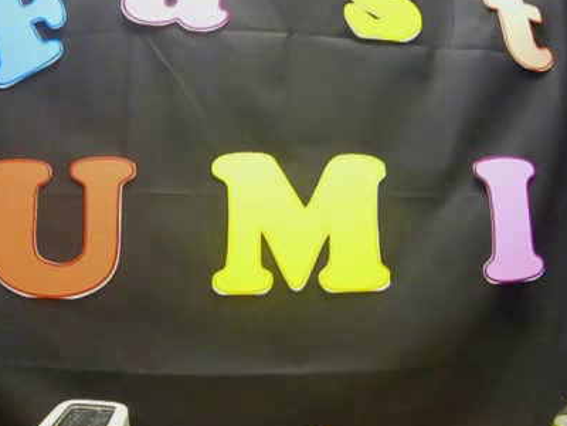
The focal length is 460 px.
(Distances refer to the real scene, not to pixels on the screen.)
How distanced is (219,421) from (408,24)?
100.4 cm

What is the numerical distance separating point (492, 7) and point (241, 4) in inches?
24.63

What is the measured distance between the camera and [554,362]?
0.885 metres

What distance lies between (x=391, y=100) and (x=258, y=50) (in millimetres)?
283

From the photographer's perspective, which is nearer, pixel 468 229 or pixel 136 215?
pixel 136 215

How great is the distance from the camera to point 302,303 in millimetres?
805

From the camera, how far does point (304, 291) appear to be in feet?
2.647

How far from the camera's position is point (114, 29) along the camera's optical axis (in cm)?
78.7

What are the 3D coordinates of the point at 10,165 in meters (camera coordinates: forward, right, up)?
(0.723, -0.496, 0.111)

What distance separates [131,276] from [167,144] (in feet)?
0.913

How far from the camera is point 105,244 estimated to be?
748 mm

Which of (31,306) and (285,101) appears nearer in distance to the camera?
(31,306)

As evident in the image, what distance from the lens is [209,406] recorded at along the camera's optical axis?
2.479 ft

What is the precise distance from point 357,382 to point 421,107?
0.627 meters

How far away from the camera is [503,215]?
0.879 metres

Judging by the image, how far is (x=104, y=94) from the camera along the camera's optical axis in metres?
0.774

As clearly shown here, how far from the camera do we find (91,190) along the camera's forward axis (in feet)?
2.460

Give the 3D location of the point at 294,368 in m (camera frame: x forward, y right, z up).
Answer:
(0.793, 0.028, -0.322)

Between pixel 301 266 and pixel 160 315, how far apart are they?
27.2 cm

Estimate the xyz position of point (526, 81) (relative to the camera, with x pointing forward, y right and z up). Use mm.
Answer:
(924, 590, 356)

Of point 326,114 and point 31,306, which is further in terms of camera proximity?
point 326,114
